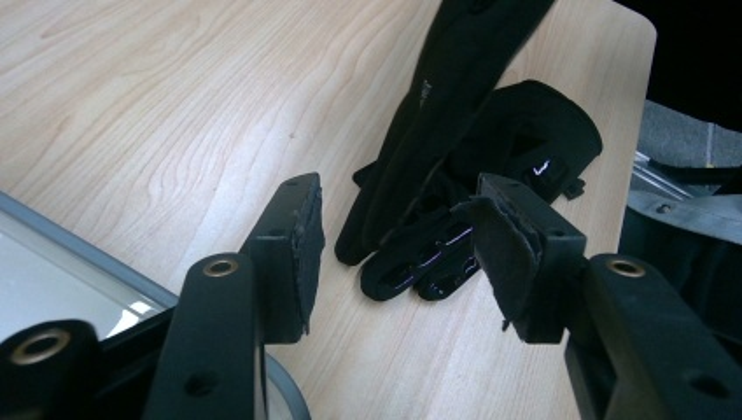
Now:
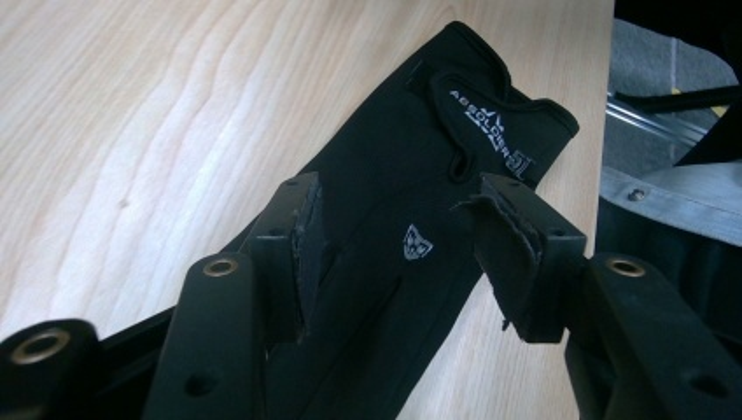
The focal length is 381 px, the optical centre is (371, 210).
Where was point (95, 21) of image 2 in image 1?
[278, 20]
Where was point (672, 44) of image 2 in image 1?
[709, 125]
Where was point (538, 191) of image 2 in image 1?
[584, 182]
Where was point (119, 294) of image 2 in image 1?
hidden
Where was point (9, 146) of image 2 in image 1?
[222, 89]
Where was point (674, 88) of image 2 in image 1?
[709, 163]
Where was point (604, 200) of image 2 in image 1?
[635, 211]
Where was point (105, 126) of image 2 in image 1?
[282, 87]
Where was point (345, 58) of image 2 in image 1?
hidden
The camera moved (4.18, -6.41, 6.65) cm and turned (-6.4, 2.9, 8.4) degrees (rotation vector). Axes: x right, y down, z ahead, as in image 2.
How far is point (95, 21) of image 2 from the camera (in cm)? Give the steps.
In image 1: (278, 20)
Lens distortion: small
Without the rotation = (278, 20) rotated by (6.4, -2.9, -8.4) degrees = (218, -21)
Shift in x = 218 - 95 = 123 px
Pixels from centre = 218 - 371 = -153 px
Depth = (focal length * move right - pixels from centre * move ahead) / shift = (381 * 4.18 - (-153) * 6.65) / 123 = (1592.58 - (-1017.45)) / 123 = 2610.03 / 123 = 21.2 cm
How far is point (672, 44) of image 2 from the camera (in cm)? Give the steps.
In image 1: (709, 125)
Lens distortion: small
Without the rotation = (709, 125) rotated by (6.4, -2.9, -8.4) degrees = (669, 36)
Shift in y = 36 - 44 = -8 px, too small to triangulate
Estimated depth ~ 131.1 cm
